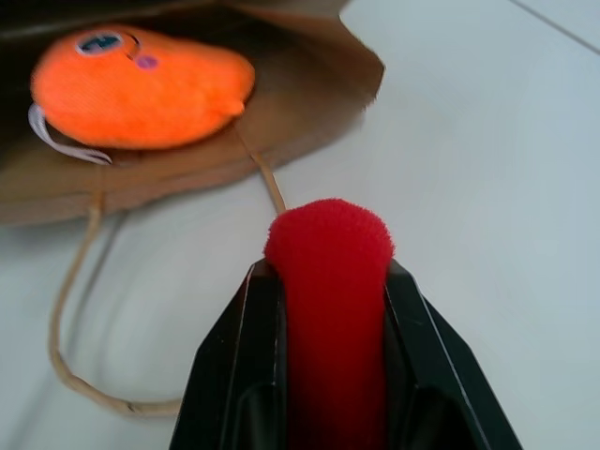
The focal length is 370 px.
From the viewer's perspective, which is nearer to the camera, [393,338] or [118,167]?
[393,338]

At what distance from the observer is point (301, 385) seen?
0.222ft

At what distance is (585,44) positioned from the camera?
9.26 inches

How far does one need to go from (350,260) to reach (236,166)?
121 mm

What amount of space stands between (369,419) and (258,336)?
2.6 cm

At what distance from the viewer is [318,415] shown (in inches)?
2.63

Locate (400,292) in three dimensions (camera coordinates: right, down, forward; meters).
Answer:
(0.020, 0.013, 0.072)

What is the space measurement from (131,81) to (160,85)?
13 millimetres

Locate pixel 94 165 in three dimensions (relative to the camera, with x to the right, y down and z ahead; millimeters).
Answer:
(-98, -29, 179)

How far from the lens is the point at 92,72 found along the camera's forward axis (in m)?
0.17

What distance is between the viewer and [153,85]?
168mm

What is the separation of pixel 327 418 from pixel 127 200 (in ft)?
0.46

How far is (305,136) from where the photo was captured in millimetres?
191

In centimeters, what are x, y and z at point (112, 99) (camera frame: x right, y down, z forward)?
(-8.1, -5.5, 16.3)

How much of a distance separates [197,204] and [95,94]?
0.215 ft

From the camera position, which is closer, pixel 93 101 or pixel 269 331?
pixel 269 331

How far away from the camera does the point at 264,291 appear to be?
0.239ft

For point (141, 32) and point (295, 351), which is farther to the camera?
point (141, 32)

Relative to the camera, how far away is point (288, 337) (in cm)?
7.0

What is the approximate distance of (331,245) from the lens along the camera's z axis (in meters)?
0.07
